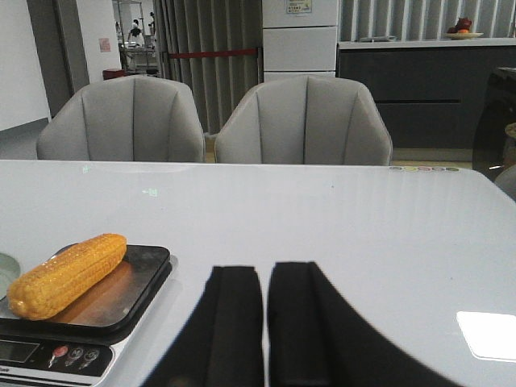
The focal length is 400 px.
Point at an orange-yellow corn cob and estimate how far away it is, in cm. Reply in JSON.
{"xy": [56, 282], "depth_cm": 35.8}
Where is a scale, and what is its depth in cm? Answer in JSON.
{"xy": [70, 350], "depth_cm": 34.3}
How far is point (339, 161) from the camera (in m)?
1.12
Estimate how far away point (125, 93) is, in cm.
123.3
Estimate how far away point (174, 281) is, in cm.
47.1
